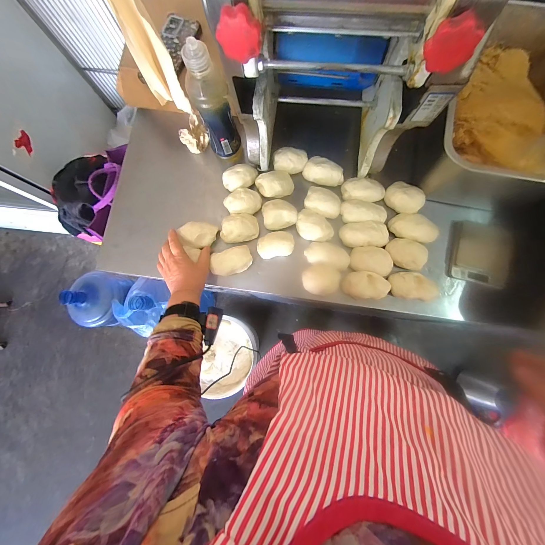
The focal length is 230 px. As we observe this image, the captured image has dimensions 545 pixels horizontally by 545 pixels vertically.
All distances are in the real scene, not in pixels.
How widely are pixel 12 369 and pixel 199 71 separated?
72.65 inches

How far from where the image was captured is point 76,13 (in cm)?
77.8

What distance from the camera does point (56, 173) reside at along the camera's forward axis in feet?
2.90

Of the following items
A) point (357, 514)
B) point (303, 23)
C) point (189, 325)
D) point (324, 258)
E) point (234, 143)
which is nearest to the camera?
point (357, 514)

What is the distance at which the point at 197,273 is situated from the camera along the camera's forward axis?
46.4cm

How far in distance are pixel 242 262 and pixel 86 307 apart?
88.4 cm

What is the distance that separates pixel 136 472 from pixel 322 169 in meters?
0.53

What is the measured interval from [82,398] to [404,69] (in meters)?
1.89

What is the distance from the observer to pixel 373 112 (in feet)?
1.42

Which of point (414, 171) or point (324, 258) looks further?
point (414, 171)

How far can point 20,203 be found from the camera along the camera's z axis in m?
1.21

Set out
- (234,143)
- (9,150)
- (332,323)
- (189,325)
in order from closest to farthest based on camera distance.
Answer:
(189,325), (234,143), (9,150), (332,323)

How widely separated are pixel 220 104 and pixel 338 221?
325mm

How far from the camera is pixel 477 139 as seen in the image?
386 mm

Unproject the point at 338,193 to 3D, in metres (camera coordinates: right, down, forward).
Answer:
(0.151, -0.182, 0.529)

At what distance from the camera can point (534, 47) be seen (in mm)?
462

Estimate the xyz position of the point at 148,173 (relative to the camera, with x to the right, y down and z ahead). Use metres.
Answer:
(-0.303, -0.242, 0.565)

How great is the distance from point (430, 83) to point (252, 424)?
16.86 inches

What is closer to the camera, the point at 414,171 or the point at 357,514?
the point at 357,514

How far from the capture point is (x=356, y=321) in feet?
4.06

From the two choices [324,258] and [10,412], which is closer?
[324,258]

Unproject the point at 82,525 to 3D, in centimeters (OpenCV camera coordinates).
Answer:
(-10.8, 14.4, 13.2)

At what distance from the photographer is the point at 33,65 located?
0.78 metres
